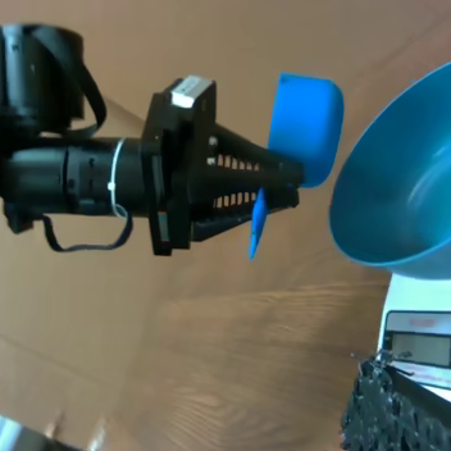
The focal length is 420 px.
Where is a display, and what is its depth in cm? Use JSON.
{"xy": [429, 347], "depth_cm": 30.1}
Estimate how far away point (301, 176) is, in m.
0.271
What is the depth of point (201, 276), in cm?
80.1
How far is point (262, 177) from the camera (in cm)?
26.1
